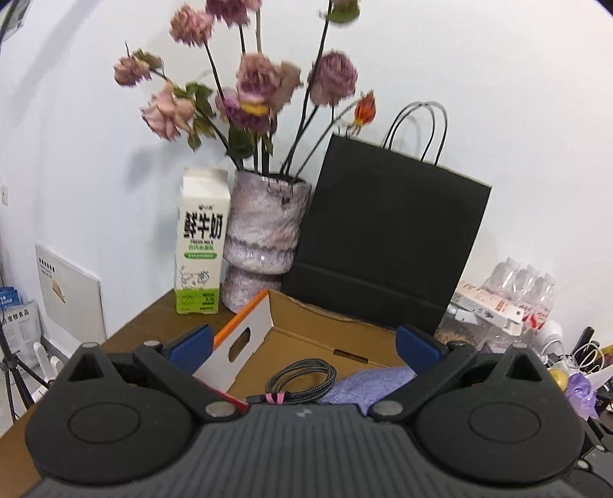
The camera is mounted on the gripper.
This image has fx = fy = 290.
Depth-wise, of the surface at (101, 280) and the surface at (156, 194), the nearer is the surface at (156, 194).
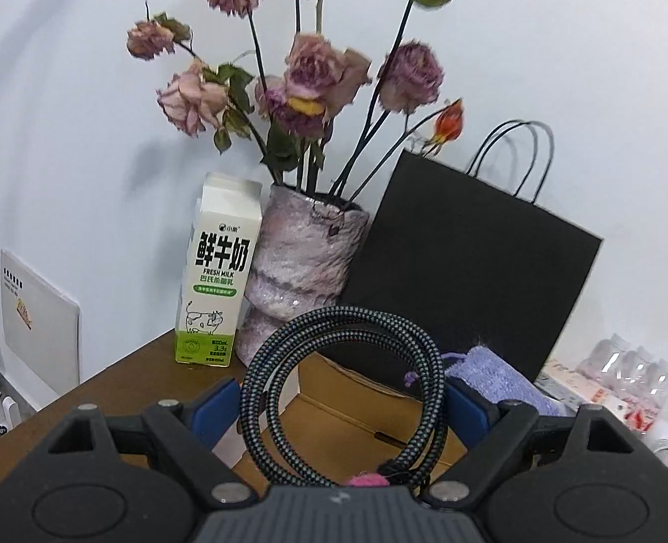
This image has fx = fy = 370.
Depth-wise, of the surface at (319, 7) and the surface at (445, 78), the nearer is the surface at (319, 7).
